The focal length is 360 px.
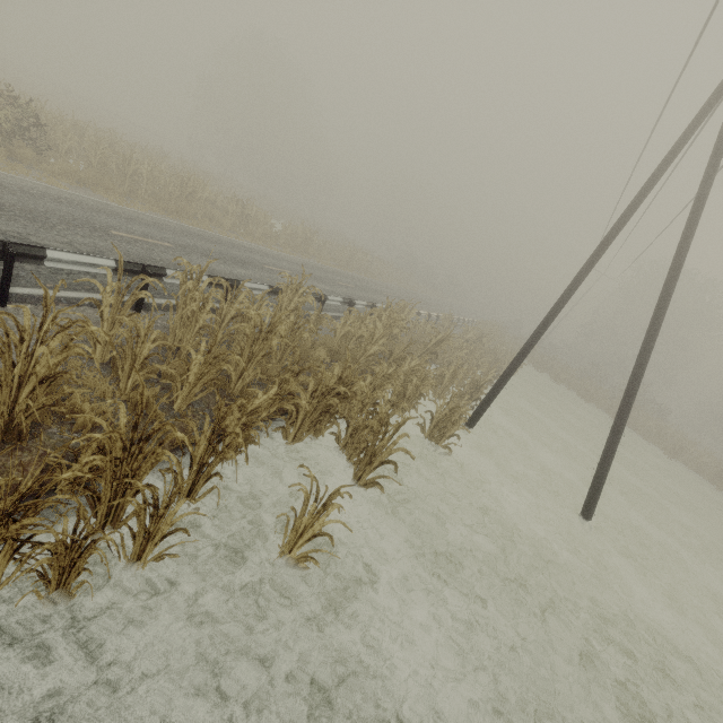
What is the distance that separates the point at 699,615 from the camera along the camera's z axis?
8953mm

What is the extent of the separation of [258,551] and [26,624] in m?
2.18

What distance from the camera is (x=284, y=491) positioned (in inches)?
224

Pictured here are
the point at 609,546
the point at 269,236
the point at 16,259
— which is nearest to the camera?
the point at 16,259

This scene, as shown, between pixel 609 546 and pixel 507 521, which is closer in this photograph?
pixel 507 521

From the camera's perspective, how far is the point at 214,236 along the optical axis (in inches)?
611

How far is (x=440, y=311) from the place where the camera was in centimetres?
3353

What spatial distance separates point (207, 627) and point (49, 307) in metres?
3.41

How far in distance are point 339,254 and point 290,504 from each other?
2601 cm

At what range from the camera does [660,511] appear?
15.5 meters

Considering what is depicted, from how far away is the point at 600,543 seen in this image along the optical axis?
9.76 meters

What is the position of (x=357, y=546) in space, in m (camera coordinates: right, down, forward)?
(-0.06, 2.80, 5.49)

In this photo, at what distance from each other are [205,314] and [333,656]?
17.1 ft

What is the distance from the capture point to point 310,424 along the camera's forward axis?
6270 millimetres

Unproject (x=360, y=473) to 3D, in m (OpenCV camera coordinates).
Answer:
(-0.01, 1.79, 5.74)

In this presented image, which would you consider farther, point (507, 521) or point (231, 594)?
point (507, 521)

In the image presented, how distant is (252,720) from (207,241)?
1429 cm

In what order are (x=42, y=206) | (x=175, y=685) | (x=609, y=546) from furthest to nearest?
1. (x=609, y=546)
2. (x=42, y=206)
3. (x=175, y=685)

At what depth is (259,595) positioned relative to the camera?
4.13 metres

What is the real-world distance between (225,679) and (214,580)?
0.94 m

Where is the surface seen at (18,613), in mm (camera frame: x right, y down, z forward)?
(-2869, 2113, 3025)

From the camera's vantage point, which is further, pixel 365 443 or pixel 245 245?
pixel 245 245

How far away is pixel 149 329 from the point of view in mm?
4699
